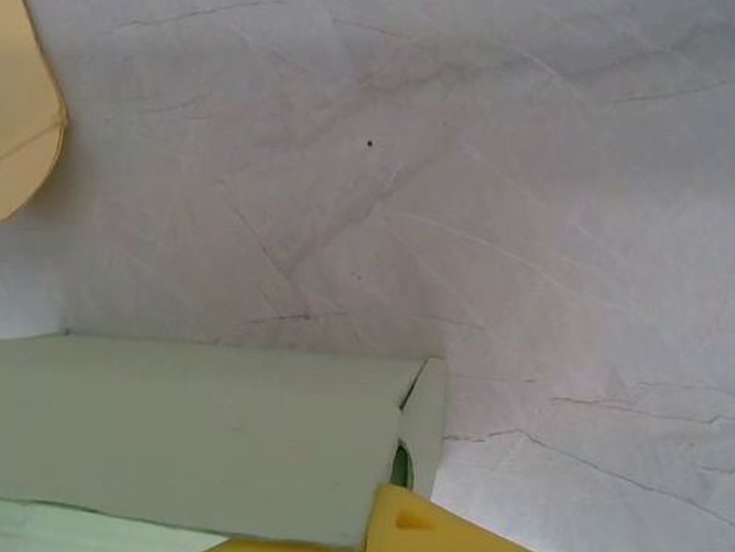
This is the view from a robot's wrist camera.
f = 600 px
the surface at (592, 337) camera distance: 19.7 centimetres
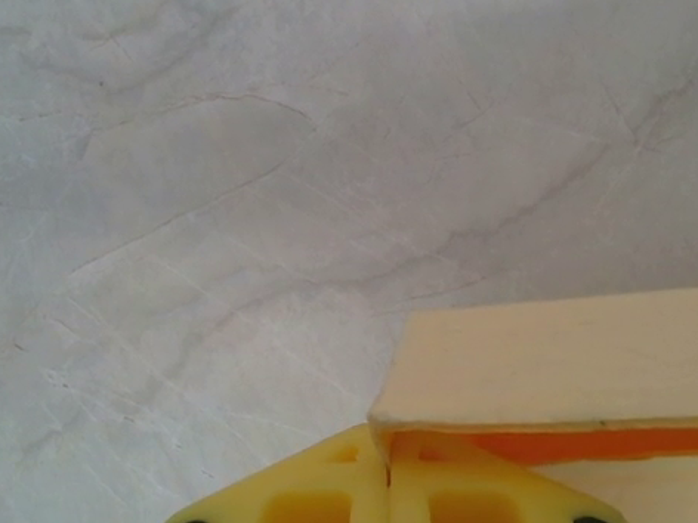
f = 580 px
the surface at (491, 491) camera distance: 7.1 centimetres
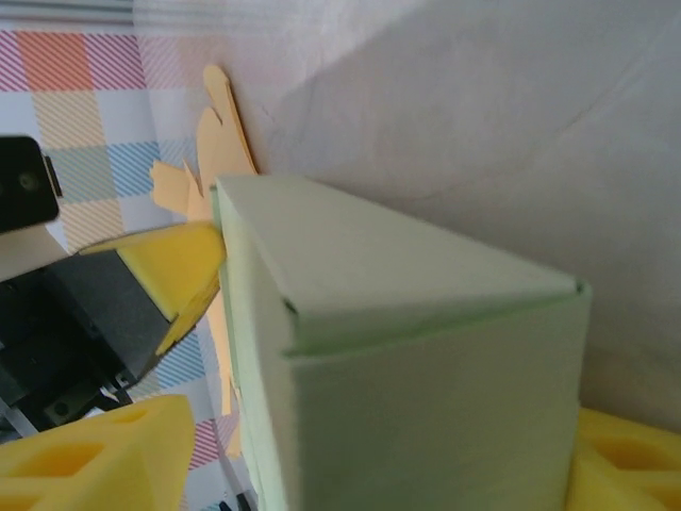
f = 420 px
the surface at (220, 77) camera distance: 25.9 centimetres
